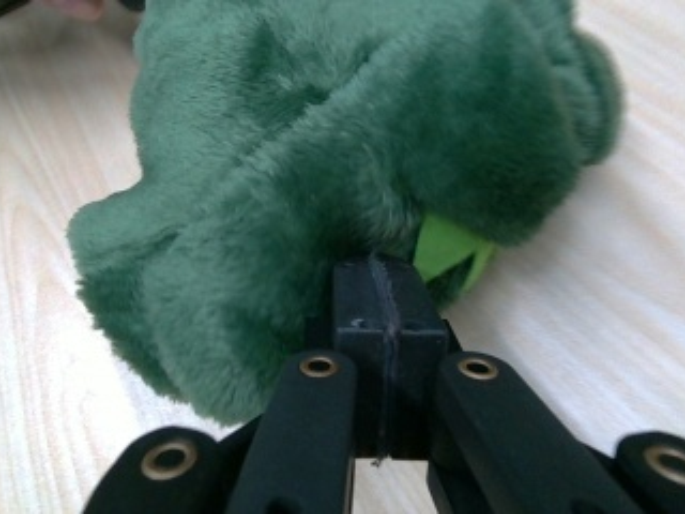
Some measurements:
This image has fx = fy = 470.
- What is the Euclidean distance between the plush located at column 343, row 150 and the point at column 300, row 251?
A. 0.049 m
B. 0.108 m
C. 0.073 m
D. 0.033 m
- D.
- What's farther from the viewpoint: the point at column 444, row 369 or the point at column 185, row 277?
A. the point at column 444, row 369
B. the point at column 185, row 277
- B.
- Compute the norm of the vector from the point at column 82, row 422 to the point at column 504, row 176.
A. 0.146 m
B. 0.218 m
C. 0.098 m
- A.
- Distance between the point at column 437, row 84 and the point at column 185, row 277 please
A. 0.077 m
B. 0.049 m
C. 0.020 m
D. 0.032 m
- A.
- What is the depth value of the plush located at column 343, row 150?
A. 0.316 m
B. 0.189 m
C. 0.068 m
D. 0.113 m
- D.
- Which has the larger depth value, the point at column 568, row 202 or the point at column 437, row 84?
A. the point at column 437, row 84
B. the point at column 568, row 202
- B.
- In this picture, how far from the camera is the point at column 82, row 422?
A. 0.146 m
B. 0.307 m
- A.
